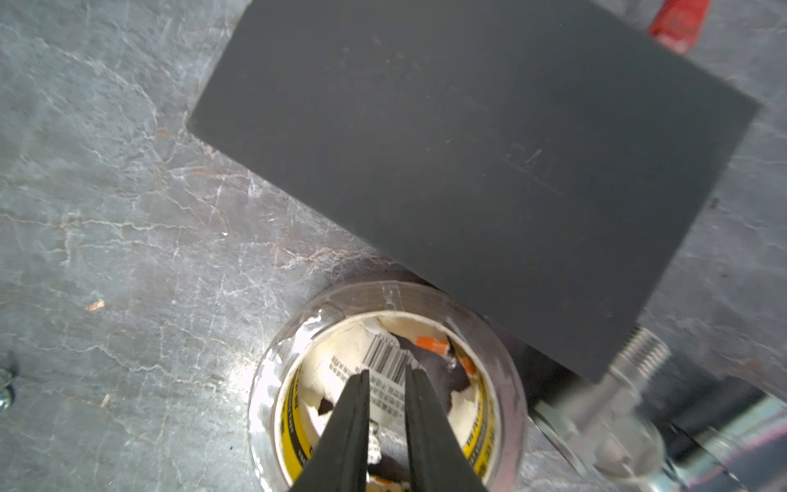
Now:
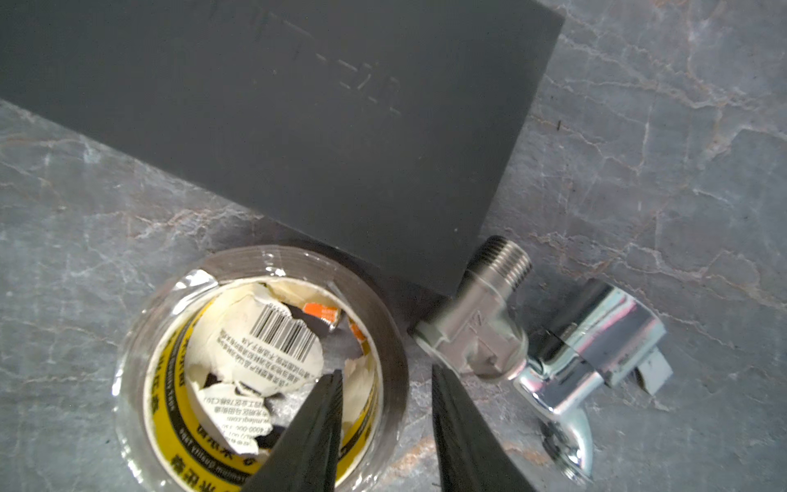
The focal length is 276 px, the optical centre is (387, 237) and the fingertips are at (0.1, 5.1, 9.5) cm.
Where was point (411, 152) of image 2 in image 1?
[570, 231]
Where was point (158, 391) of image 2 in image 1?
[284, 415]
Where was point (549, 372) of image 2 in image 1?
[684, 478]
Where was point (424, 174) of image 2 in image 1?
[579, 255]
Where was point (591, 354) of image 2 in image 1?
[741, 471]
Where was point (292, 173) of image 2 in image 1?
[446, 237]
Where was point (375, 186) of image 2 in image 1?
[527, 260]
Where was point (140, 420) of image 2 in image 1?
[272, 443]
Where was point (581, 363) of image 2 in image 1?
[724, 475]
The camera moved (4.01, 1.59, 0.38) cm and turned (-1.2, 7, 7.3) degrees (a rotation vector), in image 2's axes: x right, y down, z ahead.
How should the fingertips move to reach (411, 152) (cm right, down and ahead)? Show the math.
In image 1: (570, 231)
Lens distortion: small
With the camera's turn undone = (570, 231) rotated by (1.2, -7, -7.3) degrees = (523, 206)
Disparity in x = 523 - 411 = 112 px
Pixels from centre = 523 - 387 = 136 px
Depth = (focal length * move right - pixels from centre * move ahead) / disparity = (276 * 4.01 - 136 * 0.38) / 112 = (1106.76 - 51.68) / 112 = 1055.08 / 112 = 9.4 cm
Right of the camera ~ 0.8 cm
Down from the camera ~ -2.7 cm
Offset = (right, down, depth) - fingertips = (0.8, -2.7, 9.4) - (0.1, 5.1, 9.5) = (0.7, -7.8, -0.1) cm
Is that point where the fingertips would close? no
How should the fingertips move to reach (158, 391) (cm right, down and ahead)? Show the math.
In image 1: (284, 415)
Lens distortion: small
With the camera's turn undone = (284, 415) rotated by (1.2, -7, -7.3) degrees = (270, 430)
Disparity in x = 270 - 158 = 112 px
Pixels from centre = 270 - 387 = -117 px
Depth = (focal length * move right - pixels from centre * move ahead) / disparity = (276 * 4.01 - (-117) * 0.38) / 112 = (1106.76 - (-44.46)) / 112 = 1151.22 / 112 = 10.3 cm
Right of the camera ~ -8.6 cm
Down from the camera ~ 5.4 cm
Offset = (right, down, depth) - fingertips = (-8.6, 5.4, 10.3) - (0.1, 5.1, 9.5) = (-8.7, 0.3, 0.8) cm
Is that point where the fingertips would close? no
